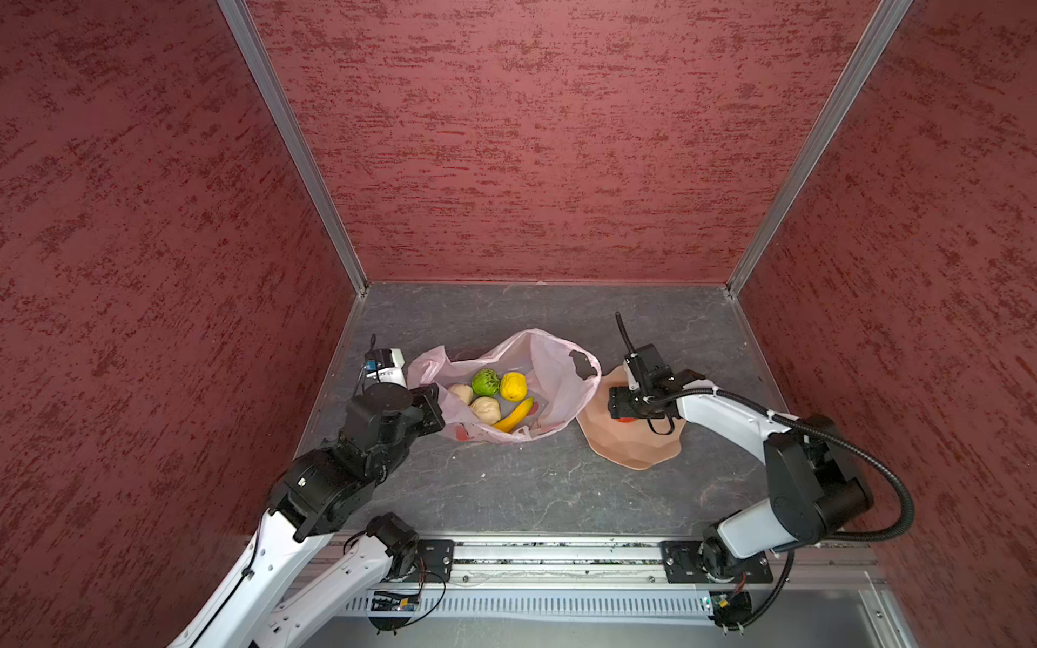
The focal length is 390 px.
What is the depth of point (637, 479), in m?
0.863
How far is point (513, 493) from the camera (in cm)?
84.0
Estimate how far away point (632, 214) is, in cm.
106.6
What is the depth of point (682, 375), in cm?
68.5
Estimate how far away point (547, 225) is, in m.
1.102
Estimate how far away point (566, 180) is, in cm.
98.8
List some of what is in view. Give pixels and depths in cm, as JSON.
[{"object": "yellow fake lemon", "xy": [513, 385], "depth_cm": 94.5}]
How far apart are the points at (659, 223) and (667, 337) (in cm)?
32.5
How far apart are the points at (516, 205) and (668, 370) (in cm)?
58.8
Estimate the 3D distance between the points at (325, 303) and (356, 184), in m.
0.331
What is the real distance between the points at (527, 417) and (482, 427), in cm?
24.1
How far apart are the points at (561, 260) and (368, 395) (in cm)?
82.8
